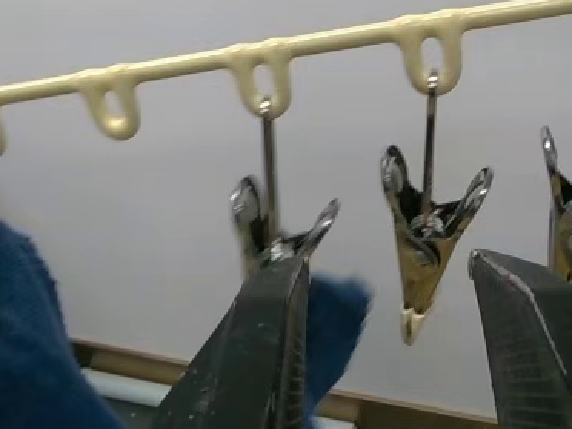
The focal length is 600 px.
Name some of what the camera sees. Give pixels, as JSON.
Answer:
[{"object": "empty metal clip", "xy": [429, 226]}]

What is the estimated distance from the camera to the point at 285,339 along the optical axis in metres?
0.075

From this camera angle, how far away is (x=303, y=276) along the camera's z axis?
9.2cm

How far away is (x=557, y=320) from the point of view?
7.2 cm

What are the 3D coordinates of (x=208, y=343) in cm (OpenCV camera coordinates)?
(-1.0, 1.6, 7.7)

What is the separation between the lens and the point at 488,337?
9.8 centimetres

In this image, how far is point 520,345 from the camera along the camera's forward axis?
0.080 m

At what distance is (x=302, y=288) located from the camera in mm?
89

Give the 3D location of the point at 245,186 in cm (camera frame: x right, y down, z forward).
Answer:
(-1.3, -0.9, 20.4)

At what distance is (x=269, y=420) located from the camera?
6.5cm

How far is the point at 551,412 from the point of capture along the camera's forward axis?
2.68 inches
